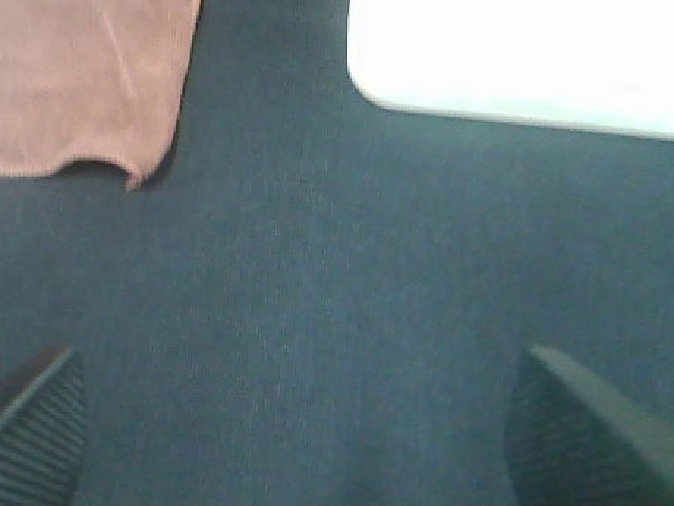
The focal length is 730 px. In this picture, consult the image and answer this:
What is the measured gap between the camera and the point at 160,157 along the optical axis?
0.384m

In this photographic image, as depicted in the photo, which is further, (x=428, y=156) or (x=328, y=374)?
(x=428, y=156)

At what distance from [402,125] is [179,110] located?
124 mm

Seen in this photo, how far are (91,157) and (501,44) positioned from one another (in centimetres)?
21.5

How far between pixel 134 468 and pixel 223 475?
0.128 ft

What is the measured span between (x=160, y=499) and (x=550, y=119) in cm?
27.7

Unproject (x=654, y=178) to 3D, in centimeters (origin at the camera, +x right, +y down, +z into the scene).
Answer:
(17.0, -4.1, 40.5)

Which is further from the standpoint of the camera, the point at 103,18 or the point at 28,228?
the point at 103,18

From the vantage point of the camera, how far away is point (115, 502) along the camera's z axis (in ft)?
1.041

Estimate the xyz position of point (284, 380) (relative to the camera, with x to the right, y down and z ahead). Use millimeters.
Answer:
(-24, 59, 344)

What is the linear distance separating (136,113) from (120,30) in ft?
0.199

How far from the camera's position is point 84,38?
41.3 cm

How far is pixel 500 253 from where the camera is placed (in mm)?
380

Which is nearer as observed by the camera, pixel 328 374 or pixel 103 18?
pixel 328 374

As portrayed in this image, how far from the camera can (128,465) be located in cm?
32.4

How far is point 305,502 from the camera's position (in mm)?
324

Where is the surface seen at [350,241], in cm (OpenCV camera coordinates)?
(0.7, -0.6, 37.6)

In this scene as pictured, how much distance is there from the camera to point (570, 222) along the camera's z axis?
39.0 centimetres

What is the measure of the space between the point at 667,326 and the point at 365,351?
148 mm

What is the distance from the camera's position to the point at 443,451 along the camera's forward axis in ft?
1.107

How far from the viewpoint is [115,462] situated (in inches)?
12.75
